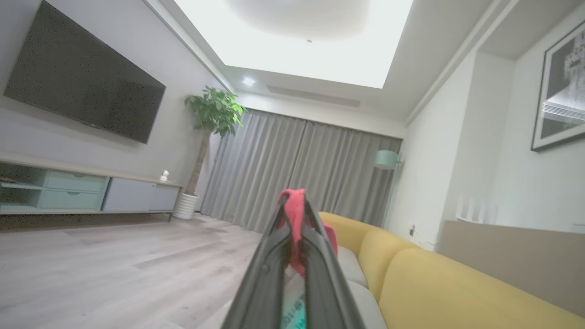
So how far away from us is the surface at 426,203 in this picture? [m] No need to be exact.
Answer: 1.8 m.
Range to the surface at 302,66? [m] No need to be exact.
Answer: 3.0 m.
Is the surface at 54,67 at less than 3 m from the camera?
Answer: Yes.
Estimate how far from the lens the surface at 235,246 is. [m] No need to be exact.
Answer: 2.6 m.
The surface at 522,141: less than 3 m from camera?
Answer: Yes.
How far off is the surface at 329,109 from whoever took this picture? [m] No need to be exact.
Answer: 3.7 m.
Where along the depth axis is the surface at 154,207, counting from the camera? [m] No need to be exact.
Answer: 2.5 m.
